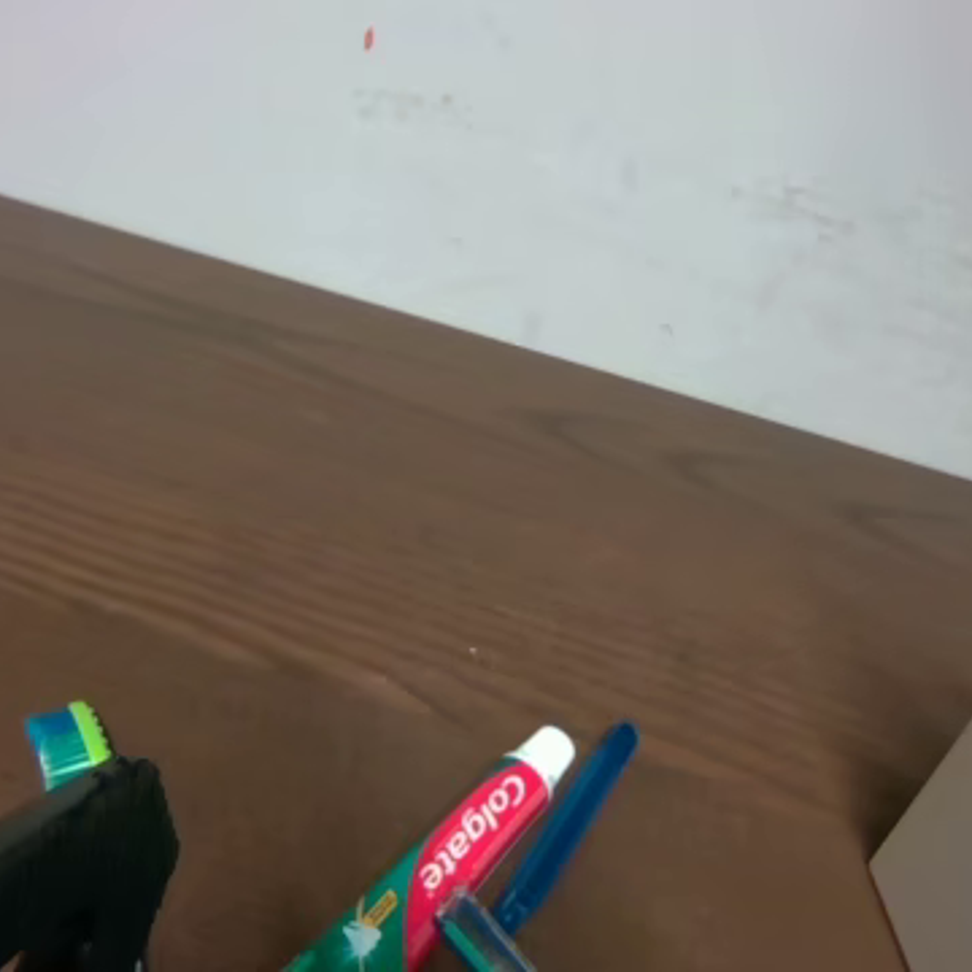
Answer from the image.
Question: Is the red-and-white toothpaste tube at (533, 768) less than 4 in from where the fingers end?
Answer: no

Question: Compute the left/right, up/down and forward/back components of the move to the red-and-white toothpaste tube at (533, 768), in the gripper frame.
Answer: 0.4 in left, 5.3 in down, 5.7 in forward

